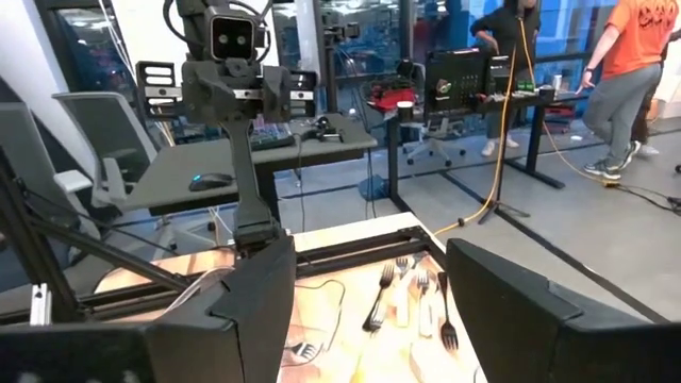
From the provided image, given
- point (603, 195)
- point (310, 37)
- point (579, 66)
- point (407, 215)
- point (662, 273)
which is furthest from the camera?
point (579, 66)

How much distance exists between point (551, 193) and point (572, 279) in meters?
1.197

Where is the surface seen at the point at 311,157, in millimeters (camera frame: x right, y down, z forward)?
(-111, -103, 1079)

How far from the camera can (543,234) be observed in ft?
7.765

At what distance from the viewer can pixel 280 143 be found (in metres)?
1.112

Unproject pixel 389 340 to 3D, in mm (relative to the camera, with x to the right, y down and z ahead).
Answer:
(71, 248, 568)

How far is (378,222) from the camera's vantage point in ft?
2.997

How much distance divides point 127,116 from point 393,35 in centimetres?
274.7

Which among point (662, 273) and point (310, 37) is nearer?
point (310, 37)

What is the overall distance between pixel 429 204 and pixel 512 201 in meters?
0.681

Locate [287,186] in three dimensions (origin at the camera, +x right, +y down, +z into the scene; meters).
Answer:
(-0.574, -0.042, 3.353)

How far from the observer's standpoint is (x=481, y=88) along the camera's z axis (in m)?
2.365

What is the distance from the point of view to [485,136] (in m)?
3.914

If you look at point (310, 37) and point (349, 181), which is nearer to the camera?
point (310, 37)

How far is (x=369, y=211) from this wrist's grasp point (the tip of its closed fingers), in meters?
2.698

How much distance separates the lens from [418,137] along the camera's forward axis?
12.325 feet

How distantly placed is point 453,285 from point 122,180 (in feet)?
7.671

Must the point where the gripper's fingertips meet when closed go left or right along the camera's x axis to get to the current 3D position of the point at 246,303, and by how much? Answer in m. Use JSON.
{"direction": "left", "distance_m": 0.029}

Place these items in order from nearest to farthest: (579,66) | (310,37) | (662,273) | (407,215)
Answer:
(407,215)
(310,37)
(662,273)
(579,66)

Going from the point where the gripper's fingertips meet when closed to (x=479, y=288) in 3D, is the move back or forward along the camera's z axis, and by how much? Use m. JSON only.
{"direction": "back", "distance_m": 0.024}

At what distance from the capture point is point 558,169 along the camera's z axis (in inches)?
132.43

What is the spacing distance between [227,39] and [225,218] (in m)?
2.390

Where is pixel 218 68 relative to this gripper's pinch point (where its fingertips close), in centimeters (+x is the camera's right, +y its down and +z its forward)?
(-14.6, -14.8, 25.3)

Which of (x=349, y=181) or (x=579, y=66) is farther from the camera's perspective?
(x=579, y=66)

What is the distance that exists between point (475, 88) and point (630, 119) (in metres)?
1.617

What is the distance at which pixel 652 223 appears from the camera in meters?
2.396

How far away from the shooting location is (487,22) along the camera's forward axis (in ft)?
10.730
